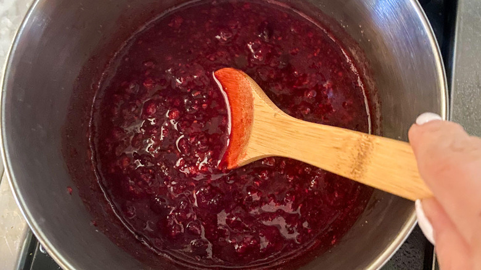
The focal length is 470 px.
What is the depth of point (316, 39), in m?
0.405
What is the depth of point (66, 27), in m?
0.347
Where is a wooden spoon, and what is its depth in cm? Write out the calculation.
Position in the image: (312, 142)
Edge pixels: (230, 111), (430, 192)
Apparent span = sqrt((430 - 230)^2 + (192 - 111)^2) = 216 px
Actual span ≈ 14.0 cm
Distance from the camera = focal length * actual span / apparent span = 470 * 14.0 / 216 = 30.5 cm
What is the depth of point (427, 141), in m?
0.246
